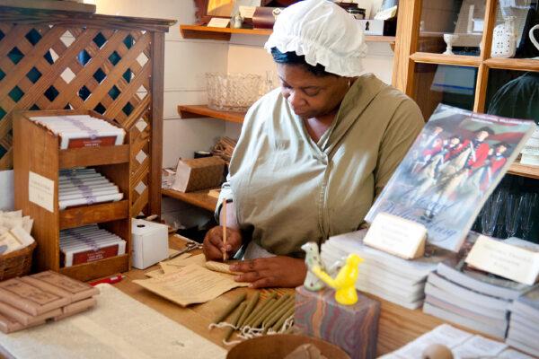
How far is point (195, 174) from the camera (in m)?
3.607
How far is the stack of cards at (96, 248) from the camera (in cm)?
174.6
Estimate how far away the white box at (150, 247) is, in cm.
182.6
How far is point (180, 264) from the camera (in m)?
1.824
